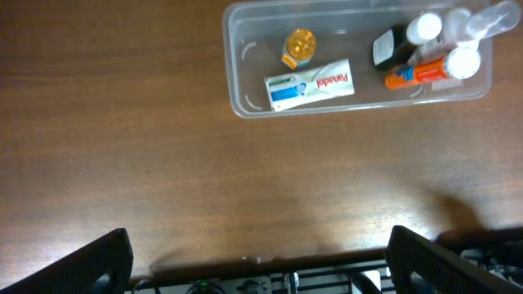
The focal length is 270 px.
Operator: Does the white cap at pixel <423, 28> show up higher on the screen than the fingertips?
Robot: Yes.
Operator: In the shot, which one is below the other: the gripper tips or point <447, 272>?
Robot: Point <447, 272> appears below the gripper tips in the shot.
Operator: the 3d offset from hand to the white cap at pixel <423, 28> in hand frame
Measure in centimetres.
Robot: Move the gripper 18.2 centimeters to the right, 6.2 centimeters up and 25.5 centimeters forward.
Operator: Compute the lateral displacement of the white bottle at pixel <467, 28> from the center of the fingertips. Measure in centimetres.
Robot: I'd say 23.4 centimeters to the right.
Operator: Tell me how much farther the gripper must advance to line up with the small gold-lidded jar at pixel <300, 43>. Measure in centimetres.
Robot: I'd say 30.3 centimeters.
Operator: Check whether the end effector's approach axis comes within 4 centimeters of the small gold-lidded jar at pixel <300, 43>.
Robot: no
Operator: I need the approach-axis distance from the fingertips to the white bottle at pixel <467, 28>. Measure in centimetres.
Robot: Approx. 25.8 centimeters.
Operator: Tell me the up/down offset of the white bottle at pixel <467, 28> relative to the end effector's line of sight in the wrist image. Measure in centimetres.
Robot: Go 6.3 centimeters up.
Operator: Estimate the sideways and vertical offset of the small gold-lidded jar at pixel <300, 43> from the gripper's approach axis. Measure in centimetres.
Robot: The in-plane displacement from the gripper axis to the small gold-lidded jar at pixel <300, 43> amounts to 5.0 centimeters to the right and 4.2 centimeters up.
